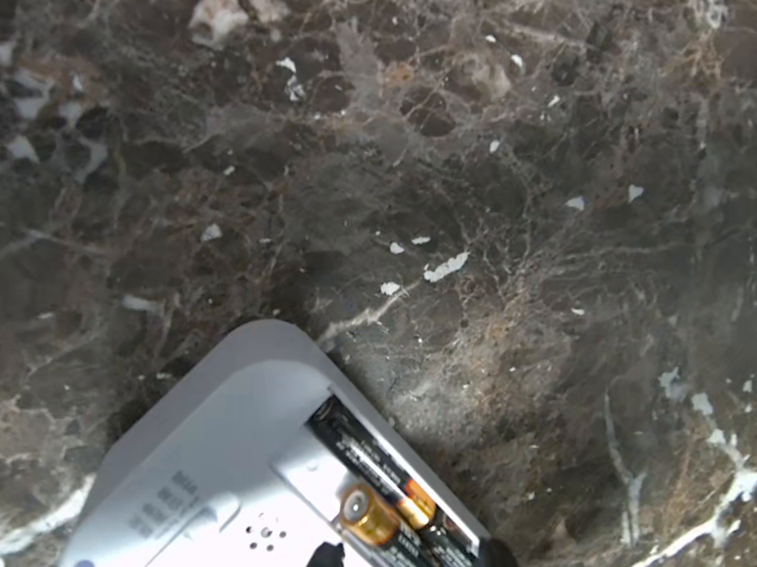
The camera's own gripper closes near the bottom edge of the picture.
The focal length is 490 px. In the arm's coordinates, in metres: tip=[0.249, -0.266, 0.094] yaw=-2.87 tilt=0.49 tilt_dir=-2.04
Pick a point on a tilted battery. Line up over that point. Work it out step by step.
Tilted battery: pixel (369, 517)
Going straight down, the gripper lands at: (360, 483)
Error right in the picture ~ 0.001 m
Error up in the picture ~ -0.008 m
Picture right, in the arm's axes = (cos(yaw), sin(yaw)) = (cos(-2.87), sin(-2.87)) = (-0.963, -0.268)
Picture up, in the arm's axes = (-sin(yaw), cos(yaw)) = (0.268, -0.963)
Move = error right * picture right + error up * picture up = 0.001 * (-0.963, -0.268) + (-0.008) * (0.268, -0.963) = (-0.003, 0.007) m
Goal = tip + move = (0.249, -0.266) + (-0.003, 0.007) = (0.246, -0.259) m
Distance to move = sqrt((-0.003)**2 + 0.007**2) = 0.008 m
Already lined up (within 0.02 m)? 0.008 < 0.02, so yes
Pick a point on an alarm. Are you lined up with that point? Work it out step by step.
Alarm: pixel (169, 541)
Going straight down, the gripper lands at: (360, 483)
Error right in the picture ~ -0.044 m
Error up in the picture ~ -0.005 m
Picture right, in the arm's axes = (cos(yaw), sin(yaw)) = (cos(-2.87), sin(-2.87)) = (-0.963, -0.268)
Picture up, in the arm's axes = (-sin(yaw), cos(yaw)) = (0.268, -0.963)
Move = error right * picture right + error up * picture up = -0.044 * (-0.963, -0.268) + (-0.005) * (0.268, -0.963) = (0.041, 0.017) m
Goal = tip + move = (0.249, -0.266) + (0.041, 0.017) = (0.290, -0.249) m
Distance to move = sqrt(0.041**2 + 0.017**2) = 0.044 m
Lined up (within 0.02 m)? 0.044 >= 0.02, so no
